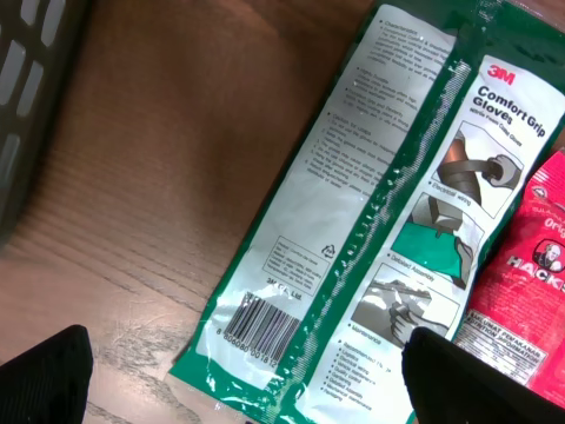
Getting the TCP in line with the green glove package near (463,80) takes 0.130 meters right and 0.044 meters up.
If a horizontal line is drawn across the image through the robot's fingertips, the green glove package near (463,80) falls above it.
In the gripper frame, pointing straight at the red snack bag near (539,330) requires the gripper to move down.
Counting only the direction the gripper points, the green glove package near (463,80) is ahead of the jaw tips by 0.167 meters.
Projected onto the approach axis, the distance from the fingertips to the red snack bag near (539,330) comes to 0.089 meters.
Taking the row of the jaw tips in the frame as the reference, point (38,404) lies below it.
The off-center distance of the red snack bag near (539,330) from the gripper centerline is 0.164 meters right.
